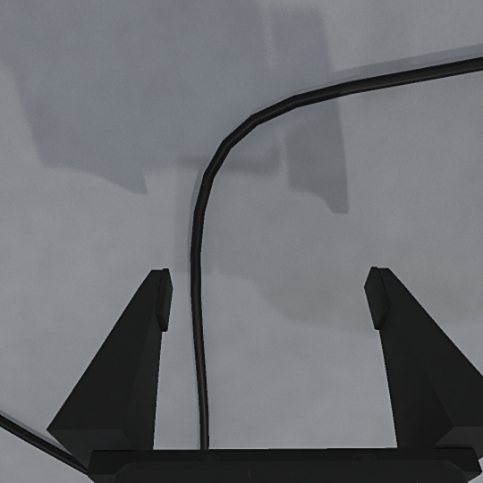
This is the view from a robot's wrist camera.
### Does the end effector need a leftward or rightward shift to align with the point at (25, 316)?
left

### Report the depth value at the point at (25, 316).
186 mm

